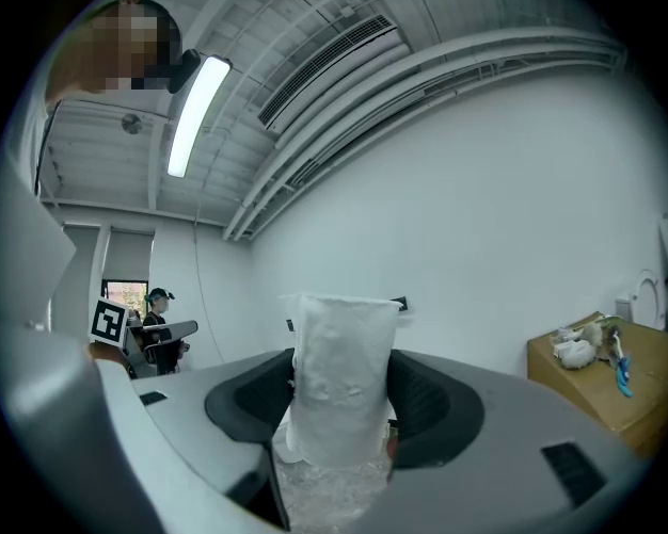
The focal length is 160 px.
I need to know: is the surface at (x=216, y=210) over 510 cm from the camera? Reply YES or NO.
NO.
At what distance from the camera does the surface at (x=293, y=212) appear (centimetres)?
It's 198.4 cm away.
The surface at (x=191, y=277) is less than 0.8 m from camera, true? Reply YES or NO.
NO.
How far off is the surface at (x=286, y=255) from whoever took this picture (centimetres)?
202.7 cm from the camera.
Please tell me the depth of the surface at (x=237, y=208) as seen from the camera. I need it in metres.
Looks like 2.333 m.
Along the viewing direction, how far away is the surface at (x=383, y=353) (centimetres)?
It's about 9.4 cm away.
